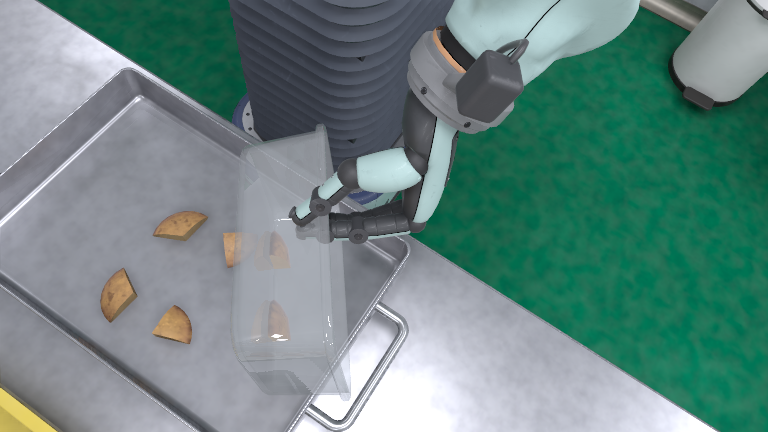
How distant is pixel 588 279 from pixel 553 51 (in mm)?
1279

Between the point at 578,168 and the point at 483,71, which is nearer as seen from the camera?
the point at 483,71

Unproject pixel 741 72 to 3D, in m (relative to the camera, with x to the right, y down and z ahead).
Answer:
(1.035, -0.415, 1.599)

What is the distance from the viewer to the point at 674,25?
1.878m

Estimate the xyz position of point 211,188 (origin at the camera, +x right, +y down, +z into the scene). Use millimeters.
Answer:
(-182, -29, 584)

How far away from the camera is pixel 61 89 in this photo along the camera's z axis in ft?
2.028

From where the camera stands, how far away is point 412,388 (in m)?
0.524

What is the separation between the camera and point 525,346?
21.77 inches

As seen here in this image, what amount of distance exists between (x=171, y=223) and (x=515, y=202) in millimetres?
1128

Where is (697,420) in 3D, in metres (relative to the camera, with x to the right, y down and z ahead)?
(0.307, 0.200, 0.541)

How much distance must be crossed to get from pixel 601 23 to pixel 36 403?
530 mm

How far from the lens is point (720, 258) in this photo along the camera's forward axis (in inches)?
59.75

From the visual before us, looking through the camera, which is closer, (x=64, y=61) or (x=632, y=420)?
(x=632, y=420)

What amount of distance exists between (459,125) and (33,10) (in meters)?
0.613

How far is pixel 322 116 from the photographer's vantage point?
100.6 centimetres

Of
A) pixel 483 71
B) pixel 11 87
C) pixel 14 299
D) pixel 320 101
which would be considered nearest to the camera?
pixel 483 71

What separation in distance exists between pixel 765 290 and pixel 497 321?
1308mm

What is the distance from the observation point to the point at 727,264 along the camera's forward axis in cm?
151.2

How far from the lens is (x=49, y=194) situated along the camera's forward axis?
56.2 cm

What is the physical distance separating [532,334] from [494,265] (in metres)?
0.887

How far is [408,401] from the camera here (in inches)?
20.42

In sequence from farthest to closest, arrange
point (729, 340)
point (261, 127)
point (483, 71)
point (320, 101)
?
point (729, 340)
point (261, 127)
point (320, 101)
point (483, 71)

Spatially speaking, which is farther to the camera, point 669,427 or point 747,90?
point 747,90
